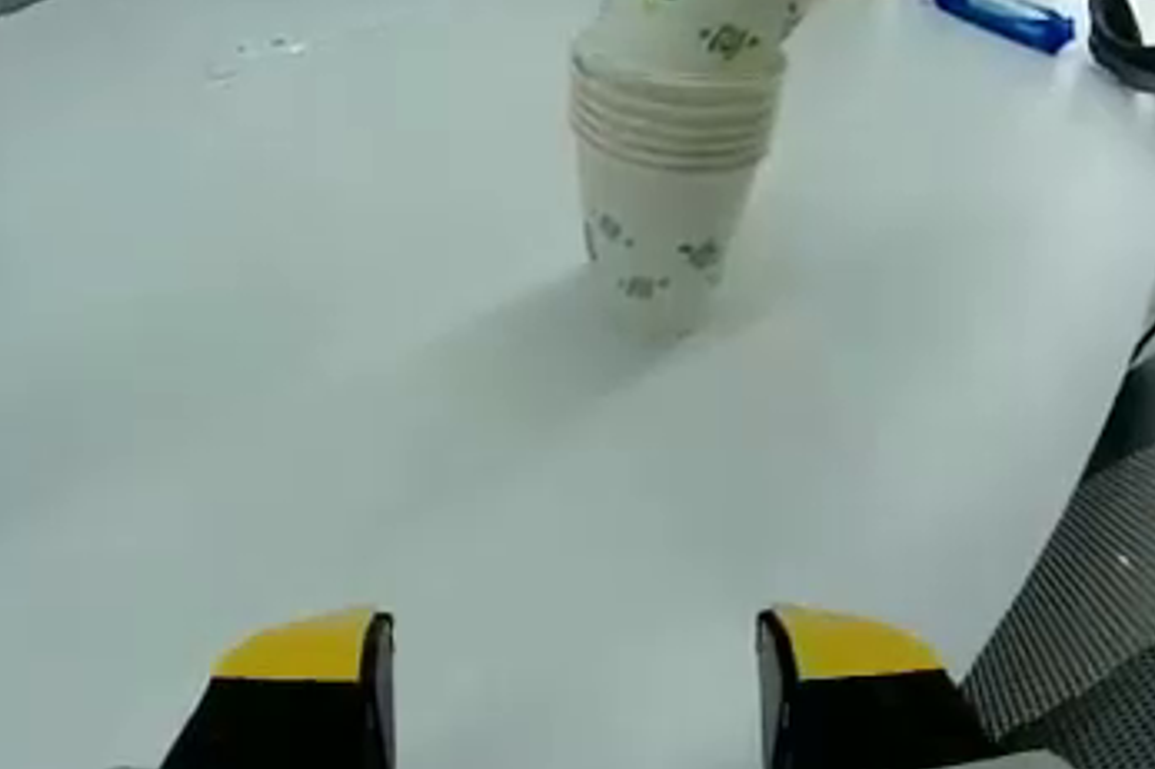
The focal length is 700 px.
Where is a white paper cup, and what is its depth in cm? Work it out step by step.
Pixel: (664, 224)
Edge pixels: (584, 231), (728, 253)
Size in the image = sqrt((728 - 584)^2 + (253 - 231)^2) = 146 px
True size: about 5.5 cm
Distance = focal length * true size / size in the image = 700 * 5.5 / 146 = 26.4 cm
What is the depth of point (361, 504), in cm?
22.4
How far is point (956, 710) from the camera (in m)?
0.068
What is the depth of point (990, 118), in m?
0.470
